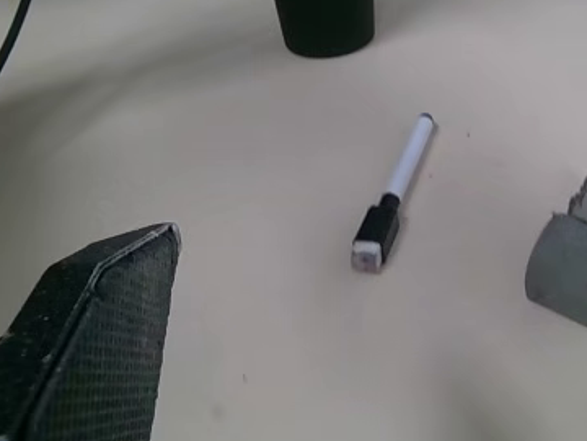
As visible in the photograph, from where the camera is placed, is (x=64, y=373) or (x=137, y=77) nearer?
(x=64, y=373)

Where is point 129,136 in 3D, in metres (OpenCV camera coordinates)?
(-0.089, -0.046, 0.359)

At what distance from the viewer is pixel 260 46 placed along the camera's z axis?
1.398ft

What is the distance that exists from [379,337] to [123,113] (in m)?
0.229

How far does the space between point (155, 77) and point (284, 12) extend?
91 mm

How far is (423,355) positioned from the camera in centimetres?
21.1

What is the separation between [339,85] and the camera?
36.8 centimetres

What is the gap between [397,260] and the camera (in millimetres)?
248

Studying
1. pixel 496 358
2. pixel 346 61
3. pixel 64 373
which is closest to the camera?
pixel 64 373

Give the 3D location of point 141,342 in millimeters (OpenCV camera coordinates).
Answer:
(-19, 15, 84)

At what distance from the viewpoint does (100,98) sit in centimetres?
39.8

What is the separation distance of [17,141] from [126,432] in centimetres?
33.1

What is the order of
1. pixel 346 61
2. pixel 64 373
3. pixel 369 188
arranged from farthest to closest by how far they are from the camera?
pixel 346 61 → pixel 369 188 → pixel 64 373

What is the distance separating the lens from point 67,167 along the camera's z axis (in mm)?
342

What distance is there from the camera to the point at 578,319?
0.685 feet

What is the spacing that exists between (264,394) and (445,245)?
0.301 ft

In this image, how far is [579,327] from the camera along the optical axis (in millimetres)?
209

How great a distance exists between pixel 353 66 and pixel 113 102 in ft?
0.475

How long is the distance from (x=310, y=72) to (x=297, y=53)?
0.085 feet

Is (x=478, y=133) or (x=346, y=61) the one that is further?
(x=346, y=61)

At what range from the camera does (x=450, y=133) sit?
0.308 m

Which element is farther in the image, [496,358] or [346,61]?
[346,61]

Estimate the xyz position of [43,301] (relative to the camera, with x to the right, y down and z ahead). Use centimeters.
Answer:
(-2.7, 0.9, 7.2)
